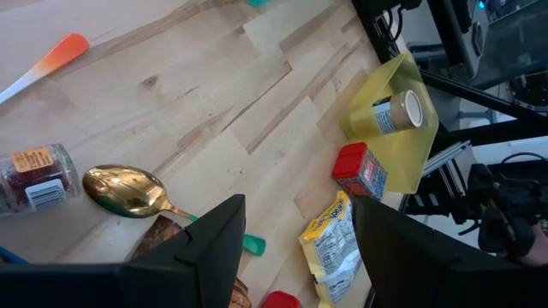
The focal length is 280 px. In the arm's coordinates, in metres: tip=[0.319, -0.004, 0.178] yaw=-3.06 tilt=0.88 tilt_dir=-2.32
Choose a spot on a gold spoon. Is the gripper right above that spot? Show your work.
Gold spoon: pixel (124, 190)
Spot straight below the gripper: (153, 209)
Gap right in the picture ≈ -0.024 m
Gap up in the picture ≈ 0.016 m
Picture right, in the arm's axes = (cos(yaw), sin(yaw)) = (cos(-3.06), sin(-3.06)) = (-0.997, -0.082)
Picture up, in the arm's axes = (-sin(yaw), cos(yaw)) = (0.082, -0.997)
Move = gap right × picture right + gap up × picture up = -0.024 × (-0.997, -0.082) + 0.016 × (0.082, -0.997) = (0.025, -0.014) m
New position = tip + move = (0.319, -0.004) + (0.025, -0.014) = (0.344, -0.018) m
Length of the move = √(0.025² + (-0.014)²) = 0.029 m
Lined up (within 0.02 m)? 0.029 ≥ 0.02, so no
